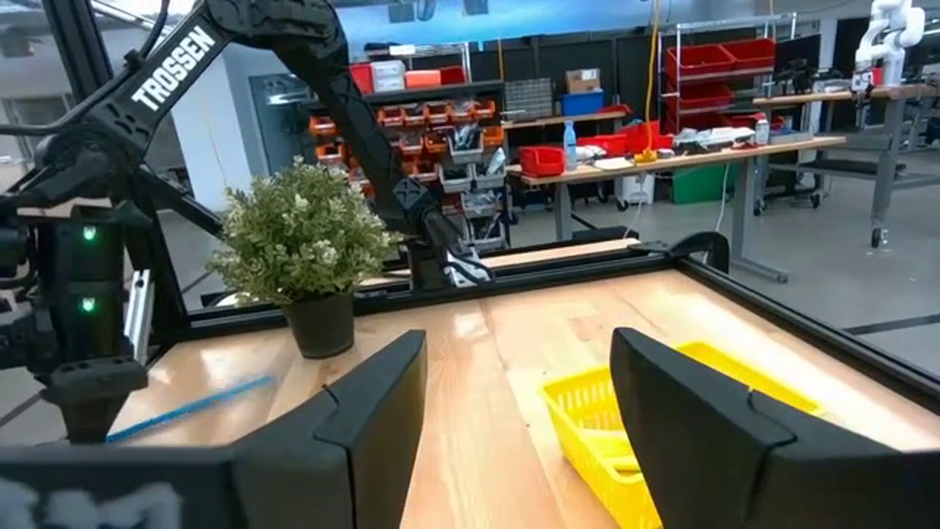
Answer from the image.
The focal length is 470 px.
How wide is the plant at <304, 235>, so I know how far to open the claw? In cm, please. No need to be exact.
17 cm.
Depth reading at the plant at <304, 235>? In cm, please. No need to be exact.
49 cm.
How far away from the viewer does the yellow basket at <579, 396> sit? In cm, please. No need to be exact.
36 cm.
